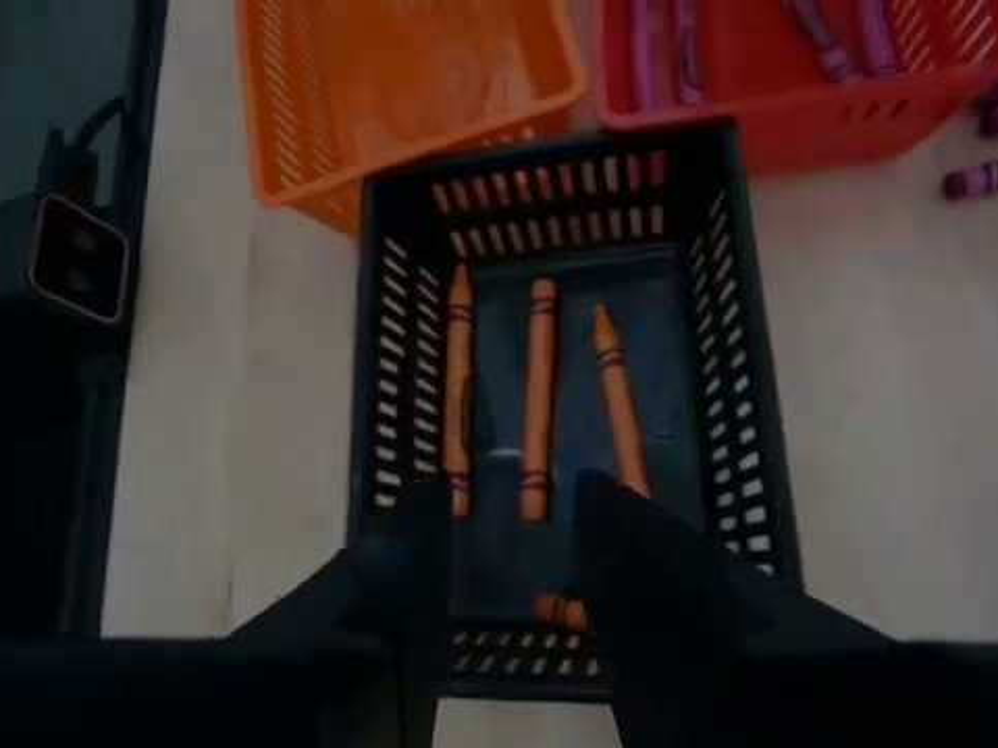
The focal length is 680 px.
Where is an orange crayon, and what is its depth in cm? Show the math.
Pixel: (458, 300)
Edges: (455, 516), (460, 267)
Span in the image = √((460 - 455)² + (516 - 267)²) = 249 px
Real span ≈ 9.0 cm
Depth = focal length · real span / span in the image = 680 · 9.0 / 249 = 24.6 cm
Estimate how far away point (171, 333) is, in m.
0.285
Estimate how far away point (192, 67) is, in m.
0.328
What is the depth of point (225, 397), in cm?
26.8
